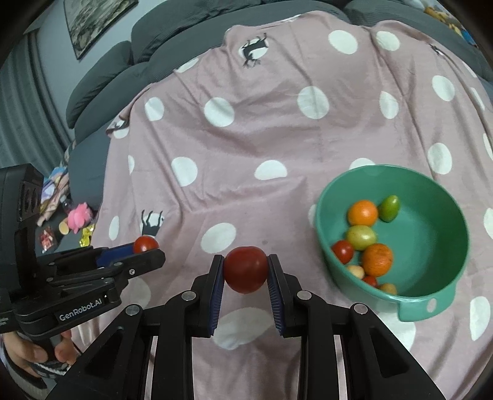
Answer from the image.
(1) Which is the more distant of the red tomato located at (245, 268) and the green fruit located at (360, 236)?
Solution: The green fruit
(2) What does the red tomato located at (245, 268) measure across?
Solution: 26 mm
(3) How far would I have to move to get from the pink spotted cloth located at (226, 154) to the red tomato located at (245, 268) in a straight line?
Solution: 353 mm
